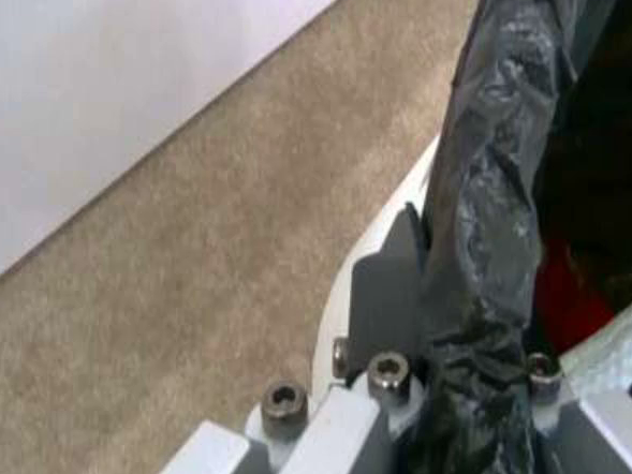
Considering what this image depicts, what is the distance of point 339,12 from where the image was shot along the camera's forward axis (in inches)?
26.52

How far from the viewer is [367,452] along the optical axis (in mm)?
81

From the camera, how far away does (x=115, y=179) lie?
0.519 meters

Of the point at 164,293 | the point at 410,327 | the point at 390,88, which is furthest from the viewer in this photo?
the point at 390,88

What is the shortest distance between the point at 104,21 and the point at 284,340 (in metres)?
0.243

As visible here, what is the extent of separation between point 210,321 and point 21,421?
0.494ft

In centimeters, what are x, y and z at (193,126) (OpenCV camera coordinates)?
(-12.4, -8.7, 56.5)

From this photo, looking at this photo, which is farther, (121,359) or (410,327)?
(121,359)

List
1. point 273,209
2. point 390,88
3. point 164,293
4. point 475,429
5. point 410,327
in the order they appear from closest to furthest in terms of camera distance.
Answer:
1. point 475,429
2. point 410,327
3. point 164,293
4. point 273,209
5. point 390,88

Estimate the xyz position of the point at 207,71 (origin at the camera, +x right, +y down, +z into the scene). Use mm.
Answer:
(-105, -124, 540)

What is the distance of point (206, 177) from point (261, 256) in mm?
85

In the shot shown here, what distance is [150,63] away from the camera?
47.6 centimetres

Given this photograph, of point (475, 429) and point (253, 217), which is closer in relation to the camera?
point (475, 429)

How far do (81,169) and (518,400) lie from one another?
0.465 meters

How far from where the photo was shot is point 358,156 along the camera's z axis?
592 mm

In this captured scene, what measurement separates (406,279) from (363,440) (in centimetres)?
3.7

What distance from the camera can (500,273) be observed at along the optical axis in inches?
3.65

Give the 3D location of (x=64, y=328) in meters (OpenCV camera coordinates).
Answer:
(-0.206, 0.057, 0.462)

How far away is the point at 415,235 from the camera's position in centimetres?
11.9

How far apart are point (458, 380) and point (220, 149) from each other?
0.498 meters

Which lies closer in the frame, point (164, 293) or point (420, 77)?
point (164, 293)

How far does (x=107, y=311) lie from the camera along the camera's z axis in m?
0.474

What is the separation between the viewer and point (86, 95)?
1.449 feet
